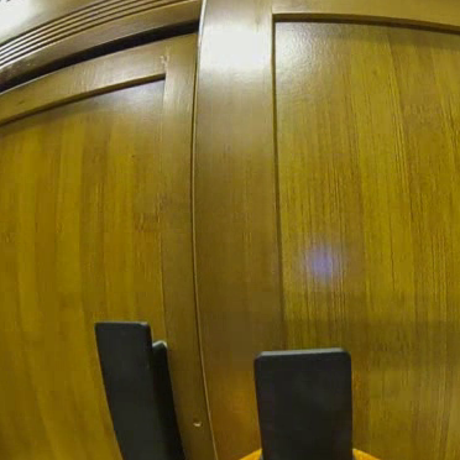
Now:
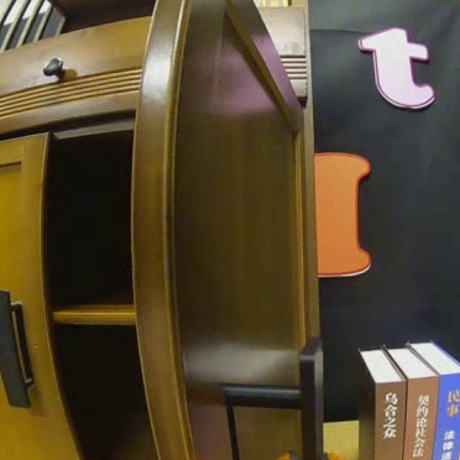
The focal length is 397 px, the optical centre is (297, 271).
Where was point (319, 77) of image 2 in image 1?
out of view
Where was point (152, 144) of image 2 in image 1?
moved
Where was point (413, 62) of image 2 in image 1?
out of view
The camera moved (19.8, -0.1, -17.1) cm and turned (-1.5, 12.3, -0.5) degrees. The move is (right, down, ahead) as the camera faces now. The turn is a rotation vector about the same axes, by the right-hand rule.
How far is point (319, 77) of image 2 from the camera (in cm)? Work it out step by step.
Match in image 1: out of view, so can't triangulate
Estimated depth ≈ 93.8 cm
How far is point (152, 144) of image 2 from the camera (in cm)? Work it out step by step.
Match in image 1: it moved, so can't triangulate
Estimated depth ≈ 13.3 cm
